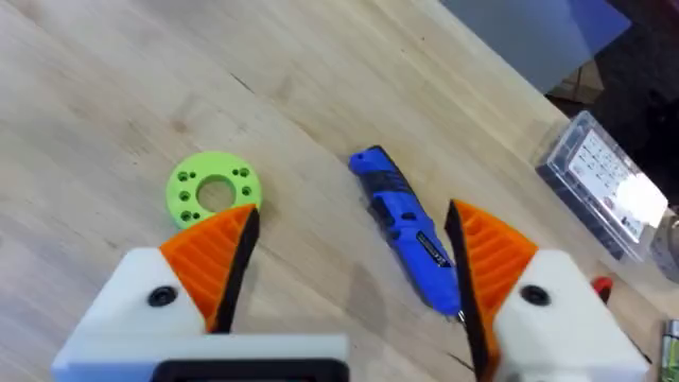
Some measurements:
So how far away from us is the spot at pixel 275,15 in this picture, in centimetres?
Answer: 47.6
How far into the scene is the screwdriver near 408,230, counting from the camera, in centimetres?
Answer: 41.9
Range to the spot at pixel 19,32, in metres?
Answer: 0.372
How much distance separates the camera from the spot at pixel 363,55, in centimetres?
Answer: 50.7
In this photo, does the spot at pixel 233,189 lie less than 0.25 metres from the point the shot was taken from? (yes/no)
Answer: no
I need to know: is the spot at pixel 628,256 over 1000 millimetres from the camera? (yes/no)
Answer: no
